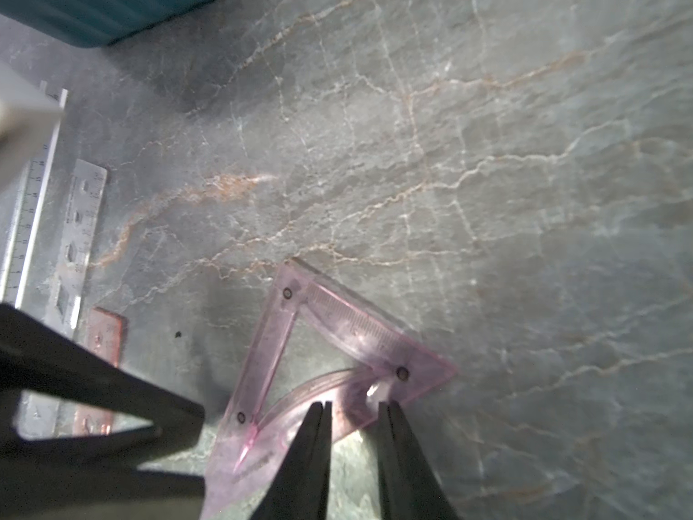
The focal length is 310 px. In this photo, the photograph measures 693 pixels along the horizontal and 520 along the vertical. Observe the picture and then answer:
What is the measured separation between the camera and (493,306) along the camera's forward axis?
0.291ft

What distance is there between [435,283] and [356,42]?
0.084m

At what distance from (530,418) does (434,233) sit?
5.5 centimetres

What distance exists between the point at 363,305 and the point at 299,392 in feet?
0.131

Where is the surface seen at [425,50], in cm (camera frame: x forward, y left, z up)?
(9.8, -2.6, 6.4)

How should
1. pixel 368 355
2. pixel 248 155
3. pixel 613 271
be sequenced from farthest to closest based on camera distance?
pixel 248 155 > pixel 368 355 > pixel 613 271

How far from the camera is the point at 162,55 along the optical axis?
153 mm

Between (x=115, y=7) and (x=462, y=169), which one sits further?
(x=115, y=7)

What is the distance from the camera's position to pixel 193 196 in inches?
5.55

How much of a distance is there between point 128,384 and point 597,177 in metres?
0.155

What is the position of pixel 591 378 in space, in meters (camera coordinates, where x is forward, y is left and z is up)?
(0.079, -0.063, -0.028)

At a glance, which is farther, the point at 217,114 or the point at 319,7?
the point at 217,114

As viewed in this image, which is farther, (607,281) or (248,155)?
(248,155)

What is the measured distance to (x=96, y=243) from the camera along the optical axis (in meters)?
0.172

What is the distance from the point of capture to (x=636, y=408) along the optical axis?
7.5 cm

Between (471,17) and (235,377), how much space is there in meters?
0.147

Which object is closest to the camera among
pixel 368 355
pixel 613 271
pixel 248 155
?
pixel 613 271

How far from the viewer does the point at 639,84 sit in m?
0.076

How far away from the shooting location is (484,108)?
0.296 ft

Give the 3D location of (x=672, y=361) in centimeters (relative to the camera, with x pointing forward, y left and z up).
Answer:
(7.3, -7.8, -2.3)

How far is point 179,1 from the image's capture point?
13.4 cm

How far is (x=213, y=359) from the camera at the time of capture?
13.3 centimetres

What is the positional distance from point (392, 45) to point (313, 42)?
33 mm
